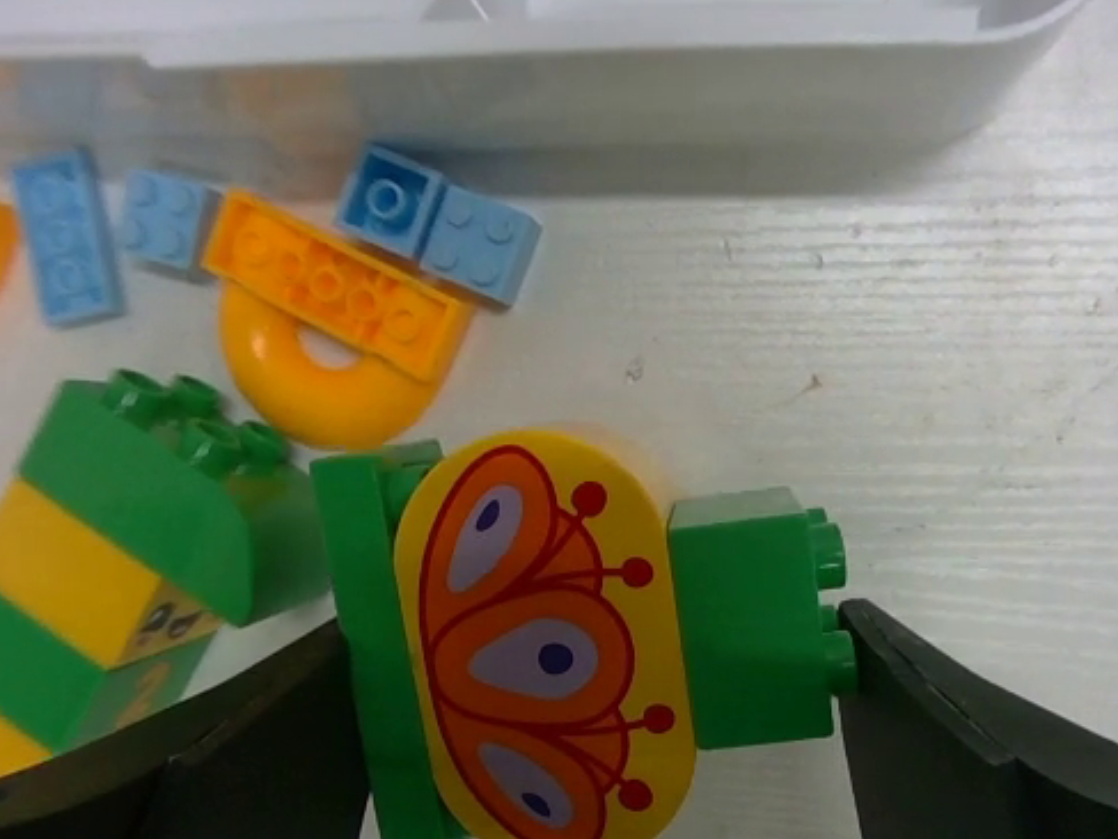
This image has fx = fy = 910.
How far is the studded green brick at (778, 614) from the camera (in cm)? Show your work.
Actual span ~ 2.2 cm
Edges: (681, 626), (835, 608)
Apparent span = sqrt((835 - 681)**2 + (626 - 608)**2) = 155 px
Depth = focal length * actual span / apparent span = 910 * 2.2 / 155 = 12.9 cm
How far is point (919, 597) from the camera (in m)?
0.17
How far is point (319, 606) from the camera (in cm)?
17.9
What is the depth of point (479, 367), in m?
0.17
